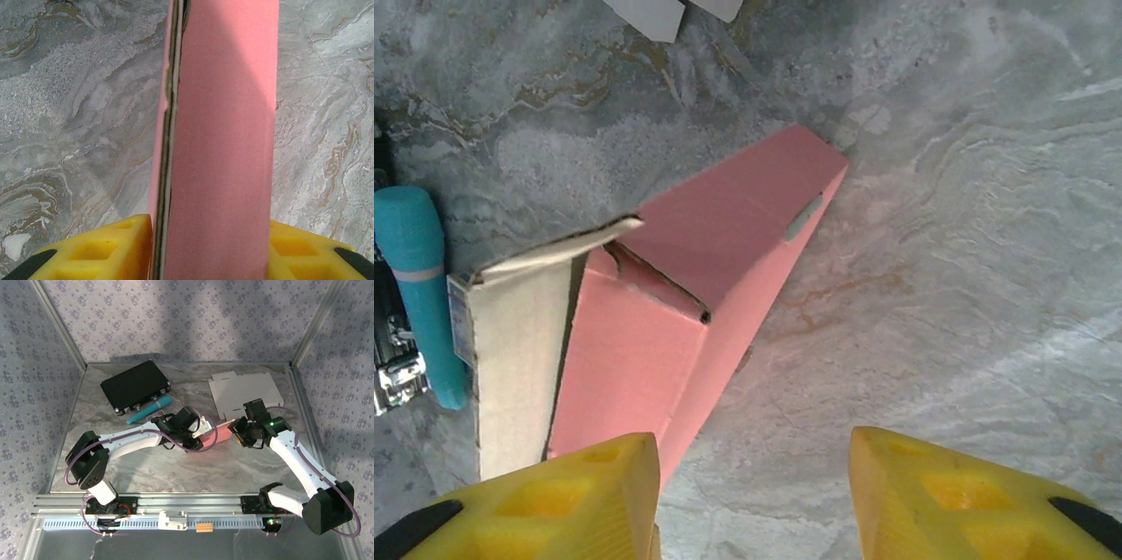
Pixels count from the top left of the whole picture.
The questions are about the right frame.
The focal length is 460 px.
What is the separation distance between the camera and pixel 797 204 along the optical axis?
15.3 centimetres

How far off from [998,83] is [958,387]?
12.9 centimetres

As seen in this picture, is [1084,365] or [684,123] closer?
[1084,365]

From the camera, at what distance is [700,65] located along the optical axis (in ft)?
0.708

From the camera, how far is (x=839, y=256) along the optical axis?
21.5 centimetres

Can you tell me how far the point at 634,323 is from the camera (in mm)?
107

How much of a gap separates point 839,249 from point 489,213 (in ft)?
0.903

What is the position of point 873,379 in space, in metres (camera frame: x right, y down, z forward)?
(0.062, 0.050, 0.229)

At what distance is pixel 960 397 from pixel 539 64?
0.291m

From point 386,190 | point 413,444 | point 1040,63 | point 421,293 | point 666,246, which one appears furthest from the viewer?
point 413,444

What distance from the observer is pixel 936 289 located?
19.8 centimetres

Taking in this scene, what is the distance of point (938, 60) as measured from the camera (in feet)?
0.550

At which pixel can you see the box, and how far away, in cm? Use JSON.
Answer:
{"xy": [714, 257], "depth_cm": 11.5}

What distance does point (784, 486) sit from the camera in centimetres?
28.8

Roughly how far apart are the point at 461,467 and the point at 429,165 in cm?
40.2

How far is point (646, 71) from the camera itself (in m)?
0.232

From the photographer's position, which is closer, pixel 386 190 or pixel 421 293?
pixel 386 190

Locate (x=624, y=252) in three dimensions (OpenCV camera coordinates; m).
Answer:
(-0.029, -0.006, 0.106)
